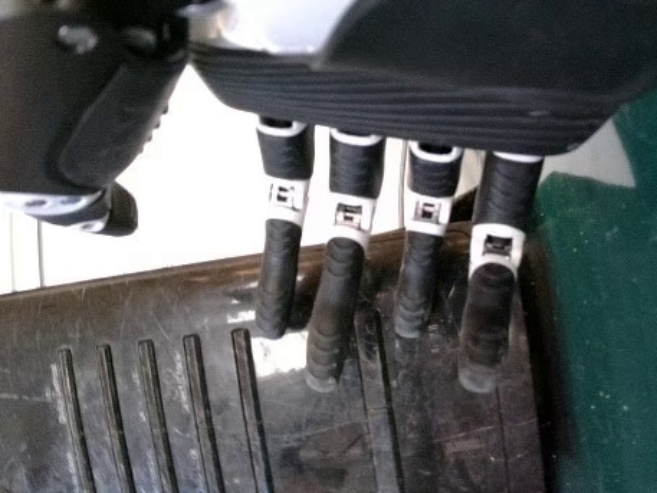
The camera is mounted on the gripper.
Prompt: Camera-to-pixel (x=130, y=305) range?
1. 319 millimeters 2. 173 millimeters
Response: 2

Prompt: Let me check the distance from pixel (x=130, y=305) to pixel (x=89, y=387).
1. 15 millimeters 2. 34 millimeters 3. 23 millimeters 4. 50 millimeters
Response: 2

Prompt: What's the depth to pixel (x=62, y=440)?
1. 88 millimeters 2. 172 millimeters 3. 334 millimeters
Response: 2

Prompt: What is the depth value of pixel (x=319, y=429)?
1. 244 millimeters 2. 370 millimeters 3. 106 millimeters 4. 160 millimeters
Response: 4

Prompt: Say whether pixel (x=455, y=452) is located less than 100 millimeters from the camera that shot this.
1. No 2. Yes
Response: 1

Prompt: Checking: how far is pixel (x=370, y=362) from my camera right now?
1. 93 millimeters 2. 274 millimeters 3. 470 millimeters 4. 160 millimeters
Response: 4

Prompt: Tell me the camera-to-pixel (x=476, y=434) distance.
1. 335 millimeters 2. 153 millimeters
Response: 2

